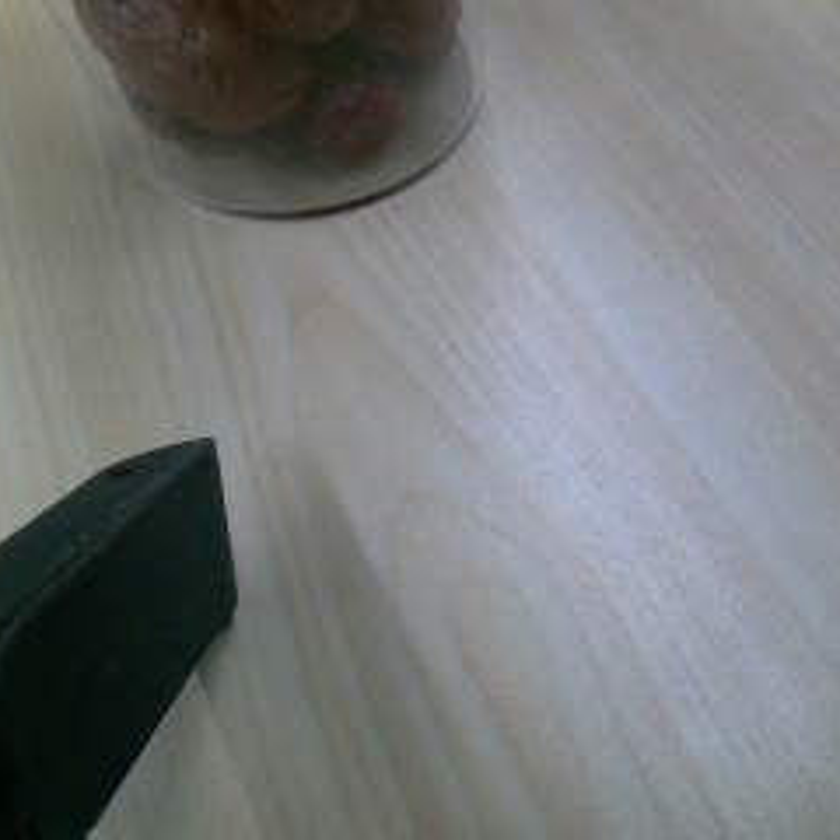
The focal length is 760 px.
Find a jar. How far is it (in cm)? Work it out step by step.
Location: (302, 99)
Edges: (131, 106), (474, 106)
Span in the image = 474 − 131 = 343 px
Real span ≈ 5.4 cm
Distance from the camera = focal length × real span / span in the image = 760 × 5.4 / 343 = 12.0 cm
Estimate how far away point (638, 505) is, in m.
0.102
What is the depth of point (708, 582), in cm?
9.7
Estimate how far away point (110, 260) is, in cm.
12.2
